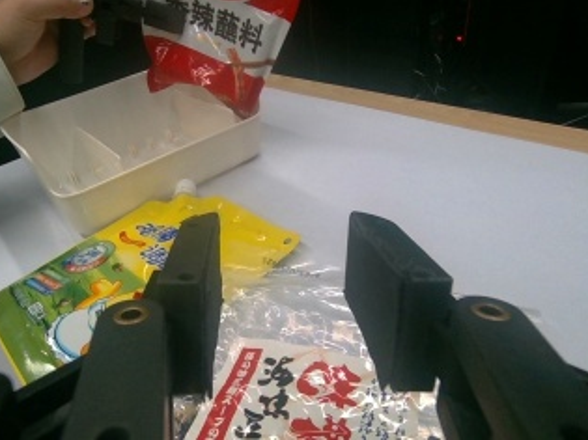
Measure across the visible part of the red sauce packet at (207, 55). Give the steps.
Physical size: about 13.6 cm
Edges: (150, 55), (277, 55)
Apparent size = 277 - 150 = 127 px
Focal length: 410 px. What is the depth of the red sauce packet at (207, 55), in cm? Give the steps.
Depth = focal length * physical size / apparent size = 410 * 13.6 / 127 = 43.9 cm
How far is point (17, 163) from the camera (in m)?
0.53
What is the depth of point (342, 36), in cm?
157.8
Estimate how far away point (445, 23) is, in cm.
173.9
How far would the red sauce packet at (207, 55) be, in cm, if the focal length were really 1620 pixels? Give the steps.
Depth = focal length * physical size / apparent size = 1620 * 13.6 / 127 = 173.5 cm
